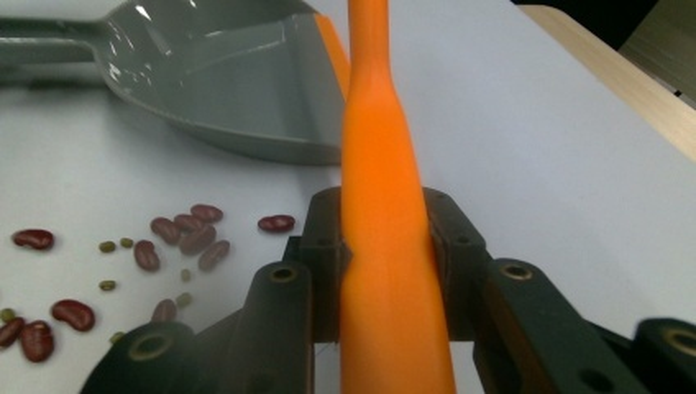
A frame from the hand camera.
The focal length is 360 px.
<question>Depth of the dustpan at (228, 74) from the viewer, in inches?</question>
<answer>9.4 in.</answer>
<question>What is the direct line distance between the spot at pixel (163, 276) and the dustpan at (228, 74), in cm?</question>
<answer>14.9 cm.</answer>
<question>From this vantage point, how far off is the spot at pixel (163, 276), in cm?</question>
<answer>14.6 cm.</answer>
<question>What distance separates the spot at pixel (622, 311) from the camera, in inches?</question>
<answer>6.0 in.</answer>
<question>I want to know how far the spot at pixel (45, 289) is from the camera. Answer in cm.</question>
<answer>13.8 cm.</answer>
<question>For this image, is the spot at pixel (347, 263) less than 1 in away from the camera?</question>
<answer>No.</answer>
